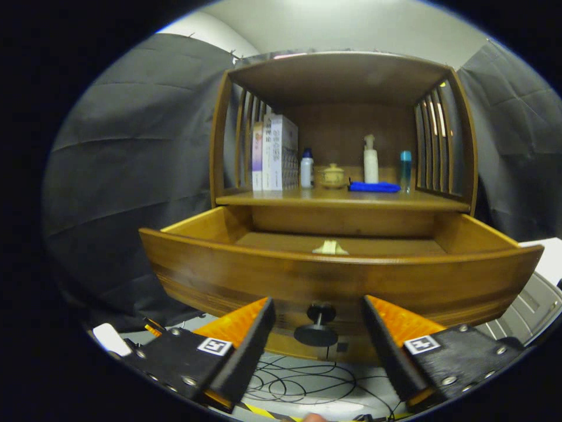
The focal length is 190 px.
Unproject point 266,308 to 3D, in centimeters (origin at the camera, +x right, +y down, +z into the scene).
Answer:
(-1.4, 7.9, 12.2)

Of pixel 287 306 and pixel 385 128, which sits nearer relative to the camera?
pixel 287 306

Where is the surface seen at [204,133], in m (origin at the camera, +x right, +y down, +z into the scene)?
(-0.460, -0.501, 0.952)

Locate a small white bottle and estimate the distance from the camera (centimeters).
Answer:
(306, 169), 54.8 centimeters

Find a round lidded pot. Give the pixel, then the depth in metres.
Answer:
[332,176], 0.529 metres

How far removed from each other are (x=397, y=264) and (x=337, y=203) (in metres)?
0.22

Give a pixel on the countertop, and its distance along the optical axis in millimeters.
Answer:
(341, 200), 326 millimeters

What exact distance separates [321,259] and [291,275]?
0.03 meters

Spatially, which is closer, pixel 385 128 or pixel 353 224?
pixel 353 224

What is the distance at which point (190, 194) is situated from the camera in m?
0.92

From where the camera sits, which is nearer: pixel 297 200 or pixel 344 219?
pixel 297 200

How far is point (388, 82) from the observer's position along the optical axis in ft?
1.13

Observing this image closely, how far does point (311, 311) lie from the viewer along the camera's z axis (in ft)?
0.47

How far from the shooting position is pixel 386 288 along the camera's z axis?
0.396 ft

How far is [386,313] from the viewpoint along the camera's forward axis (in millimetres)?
94

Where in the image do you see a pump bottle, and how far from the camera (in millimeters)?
(370,159), 513 millimeters

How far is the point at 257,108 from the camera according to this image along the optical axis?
52.9cm

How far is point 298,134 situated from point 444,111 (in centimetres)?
49.8

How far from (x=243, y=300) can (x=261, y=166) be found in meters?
0.45

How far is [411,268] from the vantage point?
0.361 feet

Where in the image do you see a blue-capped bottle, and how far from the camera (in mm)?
(406, 170), 473 mm

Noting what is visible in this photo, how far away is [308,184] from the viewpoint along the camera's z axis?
1.845ft

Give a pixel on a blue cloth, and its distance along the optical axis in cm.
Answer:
[373,187], 45.6 cm
